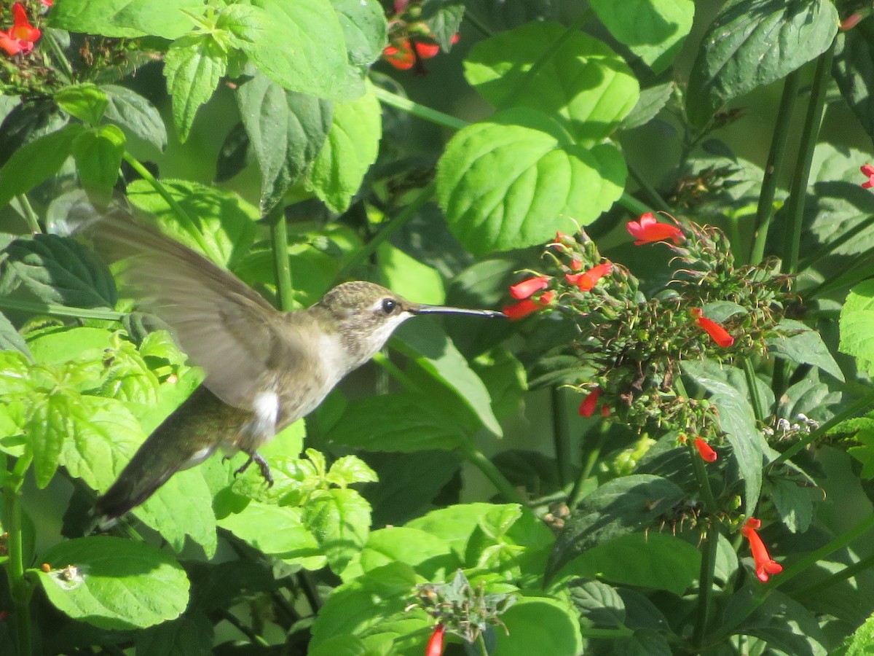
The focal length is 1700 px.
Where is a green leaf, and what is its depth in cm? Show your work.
Pixel: (523, 181)
Edges: (437, 189), (626, 172)
Span in pixels = sqrt((626 - 437)^2 + (189 - 172)^2) = 190 px
Actual span ≈ 3.9 cm
Distance = focal length * actual span / span in pixels = 1700 * 3.9 / 190 = 34.9 cm
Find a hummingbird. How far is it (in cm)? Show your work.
Pixel: (239, 354)
Edges: (96, 501), (498, 312)
Span in pixels = sqrt((498 - 96)^2 + (501 - 312)^2) = 444 px
Actual span ≈ 8.5 cm
Distance = focal length * actual span / span in pixels = 1700 * 8.5 / 444 = 32.5 cm
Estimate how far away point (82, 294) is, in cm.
34.4
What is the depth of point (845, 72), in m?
0.365
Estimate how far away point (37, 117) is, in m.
0.366
